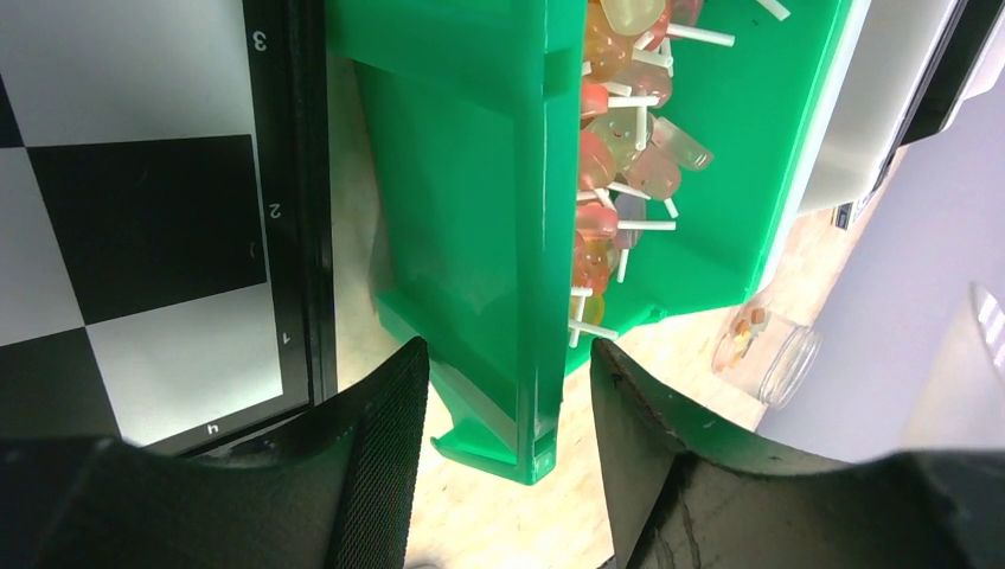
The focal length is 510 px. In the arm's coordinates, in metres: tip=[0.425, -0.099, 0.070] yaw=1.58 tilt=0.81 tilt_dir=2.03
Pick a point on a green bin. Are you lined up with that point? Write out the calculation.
Green bin: at (469, 65)
Going straight down, the gripper lands at: (443, 305)
Gap right in the image ≈ -0.023 m, ignoring height (the point only appears right of the landing spot because of the viewpoint)
Gap up in the image ≈ 0.081 m
Image right, in the arm's axes = (cos(yaw), sin(yaw)) = (cos(1.58), sin(1.58)) = (-0.009, 1.000)
Image up, in the arm's axes = (-sin(yaw), cos(yaw)) = (-1.000, -0.009)
Move = gap right × image right + gap up × image up = -0.023 × (-0.009, 1.000) + 0.081 × (-1.000, -0.009) = (-0.081, -0.024) m
Goal = tip + move = (0.425, -0.099) + (-0.081, -0.024) = (0.344, -0.123) m
Length of the move = √((-0.081)² + (-0.024)²) = 0.084 m
Lined up (within 0.02 m)? 0.084 ≥ 0.02, so no
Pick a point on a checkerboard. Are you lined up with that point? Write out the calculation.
Checkerboard: at (145, 340)
Going straight down, the gripper lands at: (443, 305)
Gap right in the image ≈ -0.079 m
Gap up in the image ≈ 0.028 m, ignoring height (the point only appears below the landing spot because of the viewpoint)
Image right, in the arm's axes = (cos(yaw), sin(yaw)) = (cos(1.58), sin(1.58)) = (-0.009, 1.000)
Image up, in the arm's axes = (-sin(yaw), cos(yaw)) = (-1.000, -0.009)
Move = gap right × image right + gap up × image up = -0.079 × (-0.009, 1.000) + 0.028 × (-1.000, -0.009) = (-0.027, -0.079) m
Goal = tip + move = (0.425, -0.099) + (-0.027, -0.079) = (0.398, -0.178) m
Length of the move = √((-0.027)² + (-0.079)²) = 0.083 m
Lined up (within 0.02 m)? 0.083 ≥ 0.02, so no
